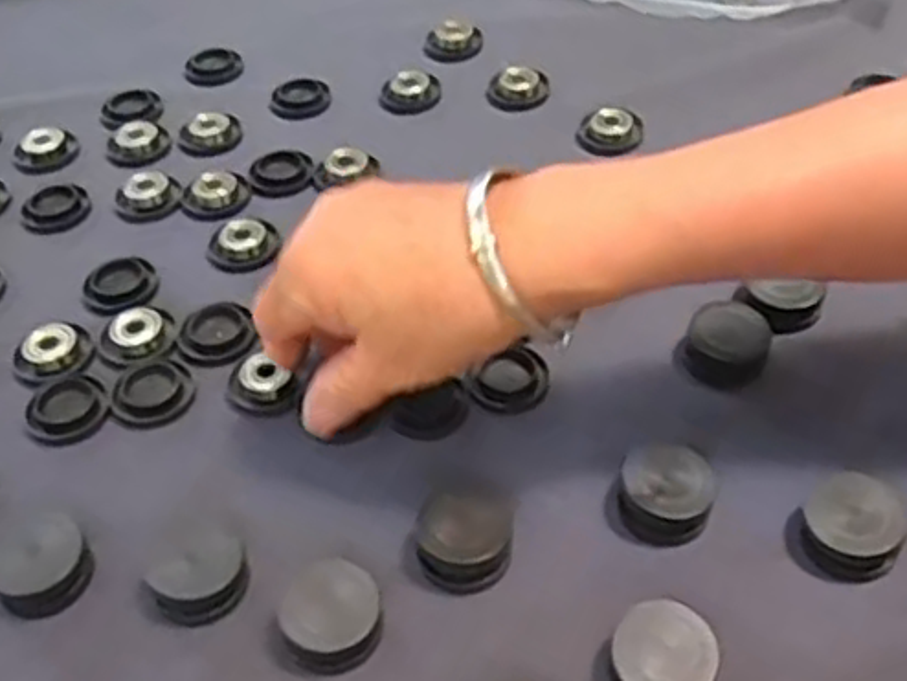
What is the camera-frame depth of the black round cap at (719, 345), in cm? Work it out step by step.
Edge pixels: (678, 345), (771, 345)
Physical span across the view ≈ 3.8 cm
Span in pixels = 771 − 678 = 93 px
Focal length ≈ 1090 px
Distance = focal length × physical span / span in pixels = 1090 × 3.8 / 93 = 44.5 cm
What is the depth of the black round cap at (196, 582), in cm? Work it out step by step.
Edge pixels: (143, 577), (248, 577)
Physical span across the view ≈ 3.7 cm
Span in pixels = 248 − 143 = 105 px
Distance = focal length × physical span / span in pixels = 1090 × 3.7 / 105 = 38.4 cm
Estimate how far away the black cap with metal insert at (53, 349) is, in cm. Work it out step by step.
Edge pixels: (13, 363), (89, 339)
Physical span across the view ≈ 3.4 cm
Span in pixels = √((89 − 13)² + (363 − 339)²) = 80 px
Distance = focal length × physical span / span in pixels = 1090 × 3.4 / 80 = 46.3 cm
